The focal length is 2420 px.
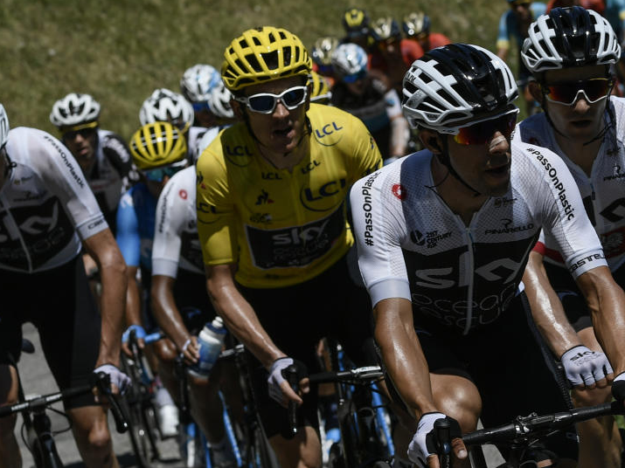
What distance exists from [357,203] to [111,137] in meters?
12.3

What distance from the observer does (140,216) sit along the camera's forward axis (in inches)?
684

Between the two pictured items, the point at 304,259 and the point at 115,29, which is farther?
the point at 115,29

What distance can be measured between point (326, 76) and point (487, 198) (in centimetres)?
1877

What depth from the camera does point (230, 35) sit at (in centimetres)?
5235

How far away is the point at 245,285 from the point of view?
1242 centimetres

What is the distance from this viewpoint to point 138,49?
1951 inches

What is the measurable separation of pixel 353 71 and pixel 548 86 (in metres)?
14.3

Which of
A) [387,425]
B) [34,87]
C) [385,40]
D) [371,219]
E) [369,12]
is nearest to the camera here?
[371,219]

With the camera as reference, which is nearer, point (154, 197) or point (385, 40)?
point (154, 197)

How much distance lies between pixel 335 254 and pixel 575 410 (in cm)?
459

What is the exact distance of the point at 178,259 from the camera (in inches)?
588

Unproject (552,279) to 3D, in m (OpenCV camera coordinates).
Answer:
(1.12, 0.21, 11.23)

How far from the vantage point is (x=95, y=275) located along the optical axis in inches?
806

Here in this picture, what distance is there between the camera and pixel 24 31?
158 feet

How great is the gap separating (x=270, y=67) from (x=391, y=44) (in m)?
17.1

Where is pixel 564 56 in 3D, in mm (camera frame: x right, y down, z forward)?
(1037, -733, 9947)

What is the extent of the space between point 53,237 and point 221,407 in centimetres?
222

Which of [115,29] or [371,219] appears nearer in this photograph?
[371,219]

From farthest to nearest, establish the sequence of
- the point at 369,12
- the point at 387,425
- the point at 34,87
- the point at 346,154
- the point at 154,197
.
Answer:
1. the point at 369,12
2. the point at 34,87
3. the point at 154,197
4. the point at 387,425
5. the point at 346,154

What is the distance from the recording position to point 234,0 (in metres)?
54.6

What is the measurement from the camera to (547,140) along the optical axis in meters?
10.6

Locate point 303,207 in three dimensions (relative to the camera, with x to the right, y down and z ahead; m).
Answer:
(-0.04, -0.13, 11.86)
